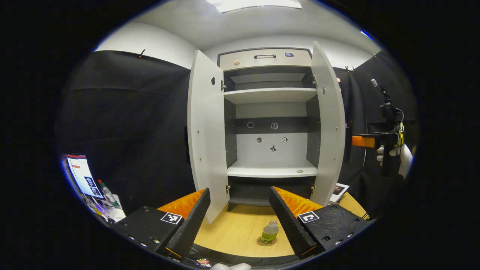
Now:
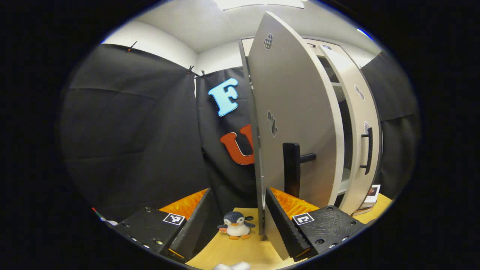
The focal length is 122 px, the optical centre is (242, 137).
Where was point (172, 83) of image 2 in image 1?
[176, 82]
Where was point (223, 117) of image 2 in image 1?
hidden
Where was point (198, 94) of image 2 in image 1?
hidden
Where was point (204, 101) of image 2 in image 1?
hidden
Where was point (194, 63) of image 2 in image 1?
hidden
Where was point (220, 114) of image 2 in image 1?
hidden
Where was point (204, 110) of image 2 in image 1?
hidden
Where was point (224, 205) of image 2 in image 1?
hidden
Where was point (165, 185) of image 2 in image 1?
[166, 159]
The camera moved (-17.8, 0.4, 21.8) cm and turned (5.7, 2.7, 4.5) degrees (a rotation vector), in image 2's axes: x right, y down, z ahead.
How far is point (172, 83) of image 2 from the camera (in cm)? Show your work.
In image 1: (176, 82)
Lens distortion: too large to triangulate
Depth by eye ~ 67.1 cm
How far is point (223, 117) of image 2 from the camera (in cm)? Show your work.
In image 1: hidden, so can't triangulate
Depth by eye ~ 93.8 cm
